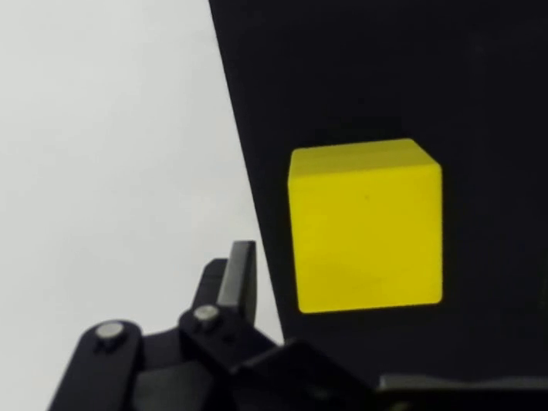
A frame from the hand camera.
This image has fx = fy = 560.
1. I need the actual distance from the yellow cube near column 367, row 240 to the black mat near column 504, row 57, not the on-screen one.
97 millimeters
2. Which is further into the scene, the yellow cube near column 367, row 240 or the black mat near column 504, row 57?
the black mat
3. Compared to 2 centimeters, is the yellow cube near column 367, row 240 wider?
yep
